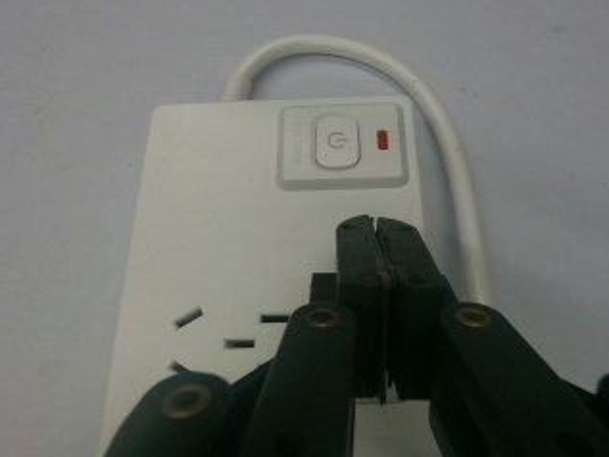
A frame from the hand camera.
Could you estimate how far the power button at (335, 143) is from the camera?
12.6 cm.
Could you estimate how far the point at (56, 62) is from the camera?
18.5 cm.
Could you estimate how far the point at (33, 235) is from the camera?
15.7 cm.
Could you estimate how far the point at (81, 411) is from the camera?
13.4 cm.
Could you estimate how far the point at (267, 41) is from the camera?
17.8 cm.
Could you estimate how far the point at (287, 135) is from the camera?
13.0 cm.
